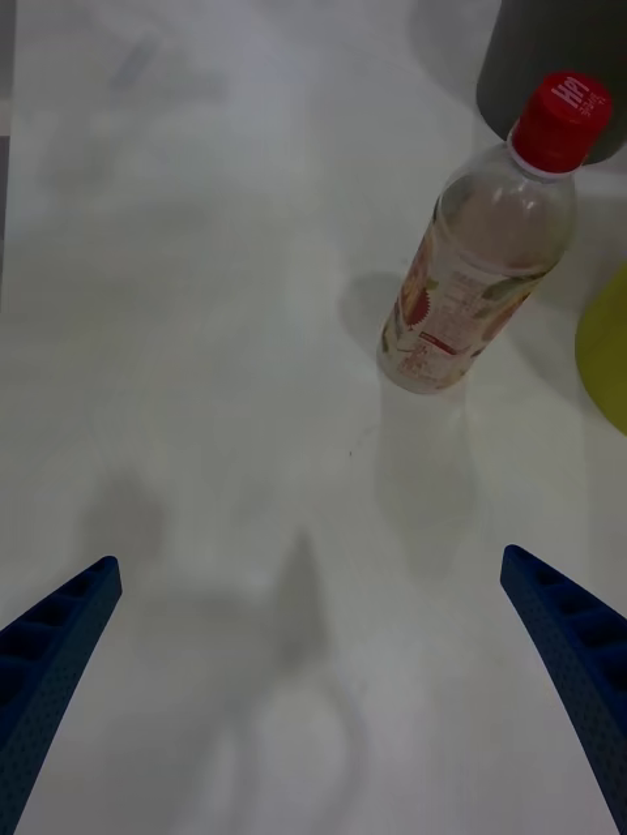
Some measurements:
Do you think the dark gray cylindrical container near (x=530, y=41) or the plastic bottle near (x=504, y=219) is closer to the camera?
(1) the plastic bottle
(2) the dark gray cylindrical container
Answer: 1
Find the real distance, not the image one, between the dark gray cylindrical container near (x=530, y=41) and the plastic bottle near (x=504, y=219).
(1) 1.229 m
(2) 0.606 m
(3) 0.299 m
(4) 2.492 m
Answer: 3
